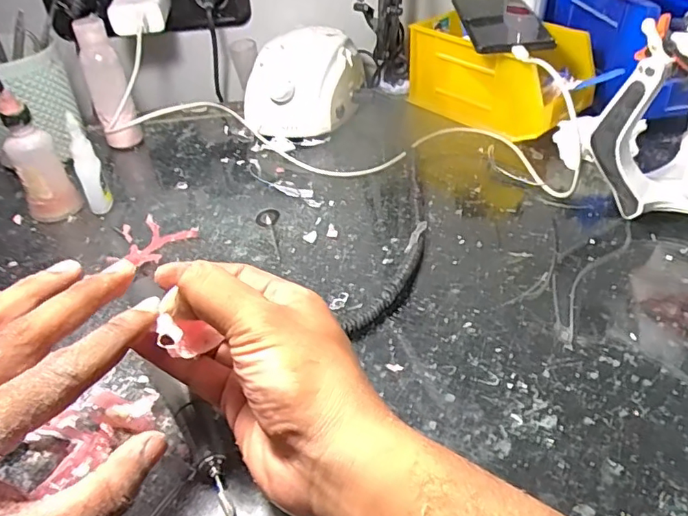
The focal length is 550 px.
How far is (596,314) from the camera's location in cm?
37.0

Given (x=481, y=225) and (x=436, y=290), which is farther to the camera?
(x=481, y=225)

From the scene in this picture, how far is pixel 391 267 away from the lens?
417 mm

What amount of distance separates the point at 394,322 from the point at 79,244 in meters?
0.28

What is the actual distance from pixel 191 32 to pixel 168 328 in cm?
50.0

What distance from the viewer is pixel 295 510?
21.8 cm

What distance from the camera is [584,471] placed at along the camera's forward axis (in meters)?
0.29

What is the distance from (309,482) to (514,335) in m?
0.20

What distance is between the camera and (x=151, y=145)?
1.904 feet

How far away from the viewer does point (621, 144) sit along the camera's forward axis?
405 mm

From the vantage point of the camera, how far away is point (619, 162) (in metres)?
0.41

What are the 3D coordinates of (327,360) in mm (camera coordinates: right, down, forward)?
(-7, 41, 219)

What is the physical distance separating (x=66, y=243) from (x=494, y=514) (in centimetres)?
40.6

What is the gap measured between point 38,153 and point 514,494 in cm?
42.6

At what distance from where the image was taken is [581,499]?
274mm

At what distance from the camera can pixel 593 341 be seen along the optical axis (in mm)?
352

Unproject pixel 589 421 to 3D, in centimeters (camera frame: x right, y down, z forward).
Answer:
(13.9, 9.3, 30.9)

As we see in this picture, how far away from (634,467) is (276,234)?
293 millimetres

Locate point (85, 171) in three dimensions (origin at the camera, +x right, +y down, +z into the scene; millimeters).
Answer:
(-217, -73, 459)

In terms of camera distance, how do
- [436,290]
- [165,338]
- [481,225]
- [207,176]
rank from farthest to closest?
[207,176]
[481,225]
[436,290]
[165,338]

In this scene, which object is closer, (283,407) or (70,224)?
(283,407)

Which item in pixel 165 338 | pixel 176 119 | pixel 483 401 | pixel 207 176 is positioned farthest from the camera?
pixel 176 119

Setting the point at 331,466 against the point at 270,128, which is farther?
the point at 270,128
